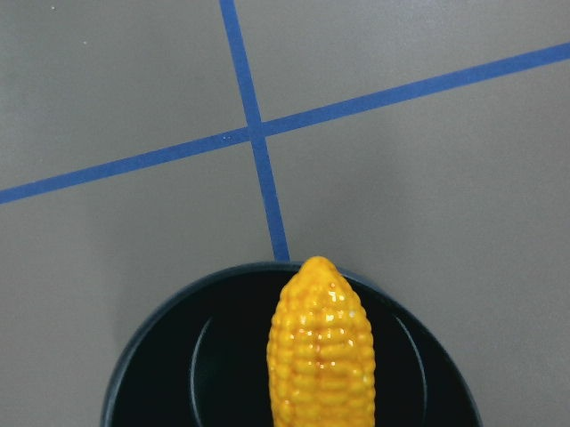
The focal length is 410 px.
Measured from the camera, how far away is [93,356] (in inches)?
11.45

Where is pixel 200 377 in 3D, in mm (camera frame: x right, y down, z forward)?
(-56, 109, 270)

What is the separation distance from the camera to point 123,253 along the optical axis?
291mm

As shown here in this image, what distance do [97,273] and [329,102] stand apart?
0.201m

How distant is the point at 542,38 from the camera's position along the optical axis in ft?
0.821

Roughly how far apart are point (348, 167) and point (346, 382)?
15.6cm

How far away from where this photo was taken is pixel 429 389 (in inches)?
9.63

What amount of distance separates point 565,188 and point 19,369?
15.37 inches

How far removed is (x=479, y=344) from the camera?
25.0 centimetres

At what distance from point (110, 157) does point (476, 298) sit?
0.263 metres

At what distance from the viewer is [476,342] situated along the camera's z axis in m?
0.250

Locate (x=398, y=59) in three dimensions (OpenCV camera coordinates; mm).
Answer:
(73, -99, 264)

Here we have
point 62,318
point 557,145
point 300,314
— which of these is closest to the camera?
point 300,314

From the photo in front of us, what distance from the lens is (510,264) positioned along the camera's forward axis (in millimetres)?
249

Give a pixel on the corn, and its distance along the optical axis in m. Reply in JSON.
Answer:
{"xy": [321, 351], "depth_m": 0.139}

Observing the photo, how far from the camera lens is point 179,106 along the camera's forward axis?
288mm

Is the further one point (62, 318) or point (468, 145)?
point (62, 318)

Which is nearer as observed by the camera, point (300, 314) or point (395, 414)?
point (300, 314)
